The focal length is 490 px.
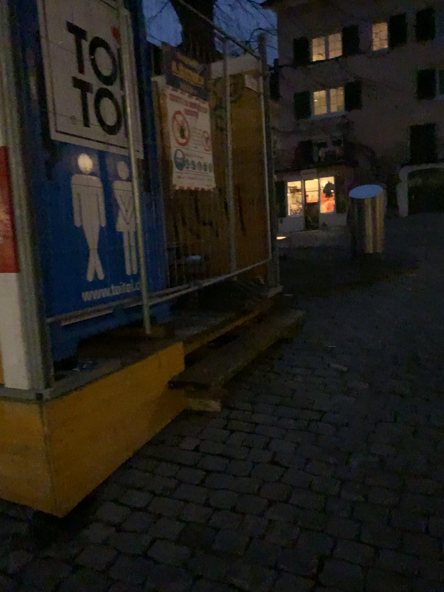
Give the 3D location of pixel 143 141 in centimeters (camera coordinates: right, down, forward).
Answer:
(-46, -87, 289)

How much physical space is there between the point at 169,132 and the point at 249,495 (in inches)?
83.3

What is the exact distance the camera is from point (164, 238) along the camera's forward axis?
9.96 ft

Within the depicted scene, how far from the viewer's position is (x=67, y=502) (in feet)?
6.94

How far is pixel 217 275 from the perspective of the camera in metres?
3.74

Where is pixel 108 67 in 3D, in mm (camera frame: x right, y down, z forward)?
(-600, -1188, 2617)

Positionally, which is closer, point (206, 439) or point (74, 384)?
point (74, 384)

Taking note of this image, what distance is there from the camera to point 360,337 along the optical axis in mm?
4109

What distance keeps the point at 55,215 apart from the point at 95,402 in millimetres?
880

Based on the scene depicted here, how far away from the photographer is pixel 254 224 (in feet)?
14.9

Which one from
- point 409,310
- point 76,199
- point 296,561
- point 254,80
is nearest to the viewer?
point 296,561

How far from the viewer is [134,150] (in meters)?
2.80

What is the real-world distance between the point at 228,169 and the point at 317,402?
195 centimetres

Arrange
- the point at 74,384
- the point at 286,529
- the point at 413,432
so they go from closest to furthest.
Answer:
the point at 286,529
the point at 74,384
the point at 413,432

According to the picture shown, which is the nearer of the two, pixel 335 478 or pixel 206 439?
pixel 335 478

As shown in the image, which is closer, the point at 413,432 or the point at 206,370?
the point at 413,432

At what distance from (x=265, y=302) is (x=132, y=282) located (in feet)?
5.93

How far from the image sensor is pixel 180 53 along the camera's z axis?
3.12 metres

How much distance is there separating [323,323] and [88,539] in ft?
9.85

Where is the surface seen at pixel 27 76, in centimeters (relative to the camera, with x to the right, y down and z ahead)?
(-78, -86, 198)

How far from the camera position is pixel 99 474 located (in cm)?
229

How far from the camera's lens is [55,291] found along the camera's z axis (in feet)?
7.34

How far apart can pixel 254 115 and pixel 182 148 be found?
149cm
